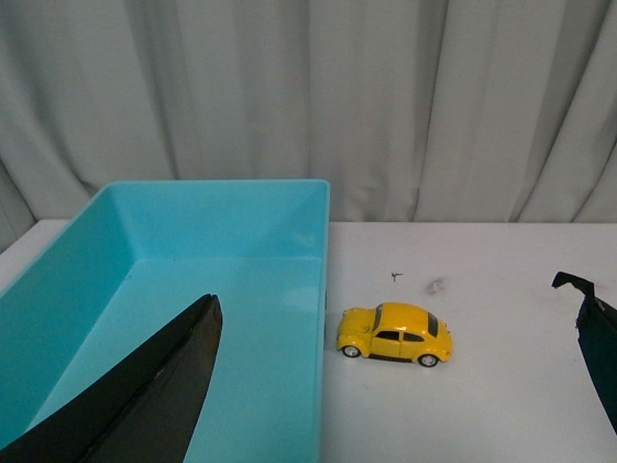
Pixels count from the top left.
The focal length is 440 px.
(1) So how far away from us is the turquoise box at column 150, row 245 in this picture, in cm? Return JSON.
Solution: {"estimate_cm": 51.1}
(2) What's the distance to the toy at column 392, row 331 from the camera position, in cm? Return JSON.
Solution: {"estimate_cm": 38.6}
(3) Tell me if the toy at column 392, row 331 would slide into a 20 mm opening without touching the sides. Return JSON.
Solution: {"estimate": false}
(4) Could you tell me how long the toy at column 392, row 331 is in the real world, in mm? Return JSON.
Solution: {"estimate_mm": 101}
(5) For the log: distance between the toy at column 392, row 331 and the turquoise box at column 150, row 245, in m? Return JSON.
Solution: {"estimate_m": 0.305}
